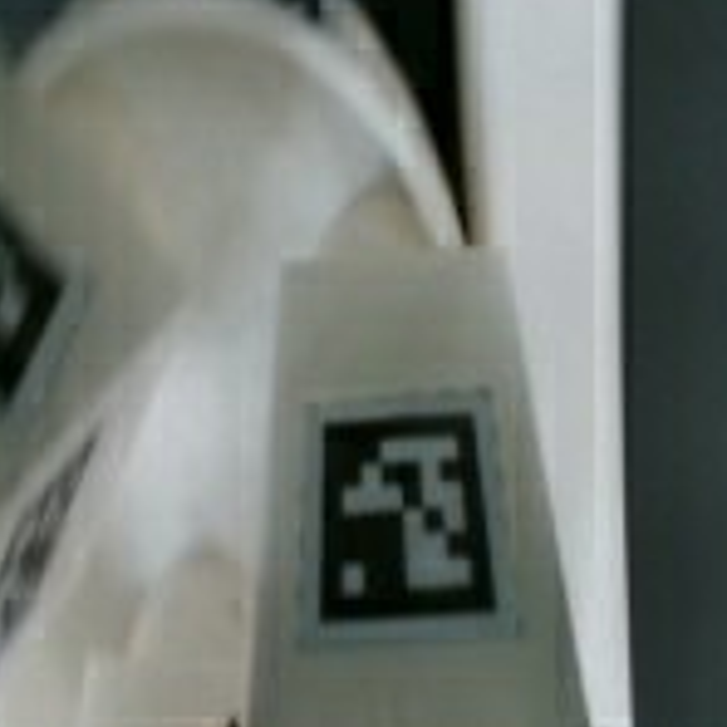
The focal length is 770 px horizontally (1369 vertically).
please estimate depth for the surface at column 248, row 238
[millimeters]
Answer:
145mm
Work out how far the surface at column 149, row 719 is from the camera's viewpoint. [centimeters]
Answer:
12.4cm
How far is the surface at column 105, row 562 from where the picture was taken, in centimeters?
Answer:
15.9cm
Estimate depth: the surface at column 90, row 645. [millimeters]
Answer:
159mm
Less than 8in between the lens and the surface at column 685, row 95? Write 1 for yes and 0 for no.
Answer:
1
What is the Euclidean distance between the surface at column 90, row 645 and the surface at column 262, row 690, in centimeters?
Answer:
9.6cm
